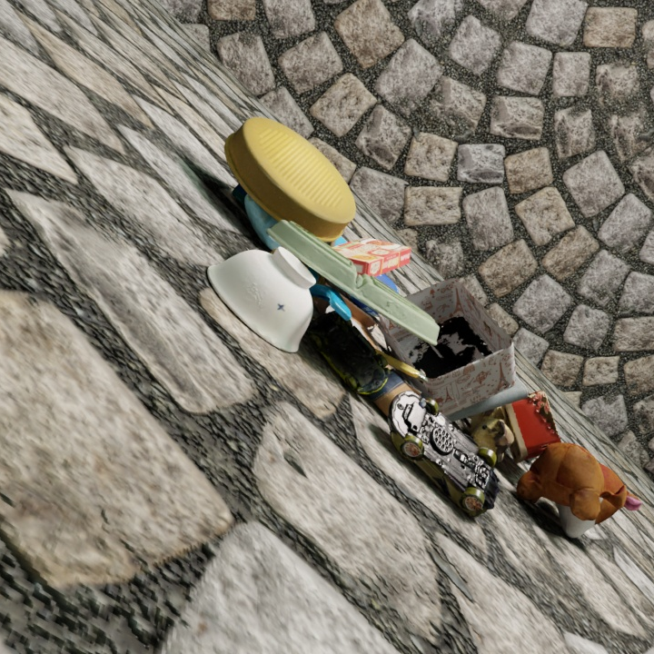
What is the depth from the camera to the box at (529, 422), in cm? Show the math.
Edge pixels: (519, 399), (537, 455)
True span parallel to the image plane ≈ 8.8 cm
Apparent span = √((537 - 519)² + (455 - 399)²) = 59 px
Focal length ≈ 830 px
Depth = focal length · true span / apparent span = 830 · 8.8 / 59 = 123.8 cm
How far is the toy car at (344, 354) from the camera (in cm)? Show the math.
Edge pixels: (318, 316), (379, 393)
True span parallel to the image plane ≈ 10.5 cm
Apparent span = √((379 - 318)² + (393 - 316)²) = 98 px
Depth = focal length · true span / apparent span = 830 · 10.5 / 98 = 88.9 cm
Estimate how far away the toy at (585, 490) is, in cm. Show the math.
Edge pixels: (548, 444), (634, 510)
True span parallel to the image plane ≈ 15.1 cm
Apparent span = √((634 - 548)² + (510 - 444)²) = 108 px
Depth = focal length · true span / apparent span = 830 · 15.1 / 108 = 116.0 cm
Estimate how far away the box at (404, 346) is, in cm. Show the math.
Edge pixels: (409, 294), (498, 393)
True span parallel to the image plane ≈ 17.6 cm
Apparent span = √((498 - 409)² + (393 - 294)²) = 133 px
Depth = focal length · true span / apparent span = 830 · 17.6 / 133 = 109.8 cm
